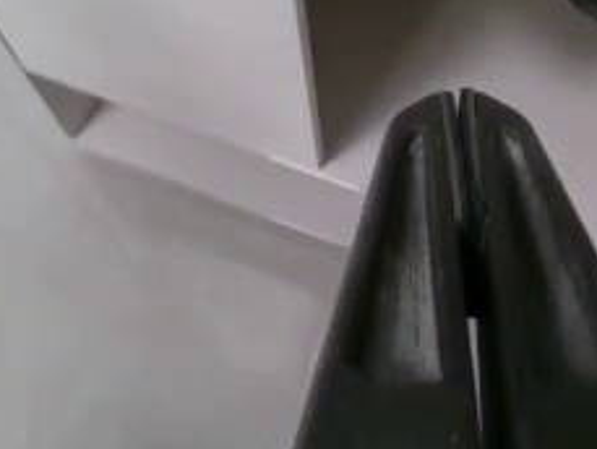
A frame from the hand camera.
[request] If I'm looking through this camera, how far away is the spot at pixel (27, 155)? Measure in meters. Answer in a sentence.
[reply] The z-distance from the camera to the spot at pixel (27, 155) is 0.910 meters.
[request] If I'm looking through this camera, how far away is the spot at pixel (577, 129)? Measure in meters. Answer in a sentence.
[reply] The z-distance from the camera to the spot at pixel (577, 129) is 0.690 meters.
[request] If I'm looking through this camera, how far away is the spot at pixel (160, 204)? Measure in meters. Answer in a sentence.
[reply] The z-distance from the camera to the spot at pixel (160, 204) is 0.857 meters.
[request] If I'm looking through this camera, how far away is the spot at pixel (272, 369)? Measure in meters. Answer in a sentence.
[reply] The z-distance from the camera to the spot at pixel (272, 369) is 0.798 meters.
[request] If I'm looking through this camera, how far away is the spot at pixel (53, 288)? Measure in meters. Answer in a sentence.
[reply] The z-distance from the camera to the spot at pixel (53, 288) is 0.851 meters.
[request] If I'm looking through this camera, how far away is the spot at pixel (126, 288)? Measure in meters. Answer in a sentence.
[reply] The z-distance from the camera to the spot at pixel (126, 288) is 0.841 meters.
